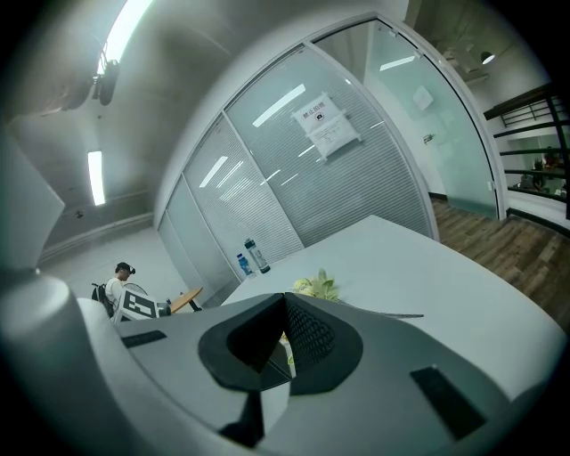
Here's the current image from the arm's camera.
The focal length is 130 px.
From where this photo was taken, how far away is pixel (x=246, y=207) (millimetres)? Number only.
1379

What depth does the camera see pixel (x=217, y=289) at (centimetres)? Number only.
215.2

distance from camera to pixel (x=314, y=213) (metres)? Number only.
1.125

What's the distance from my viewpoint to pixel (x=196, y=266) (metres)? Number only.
2.260

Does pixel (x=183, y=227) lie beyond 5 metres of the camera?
Nope

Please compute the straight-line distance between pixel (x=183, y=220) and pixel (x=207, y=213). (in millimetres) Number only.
783

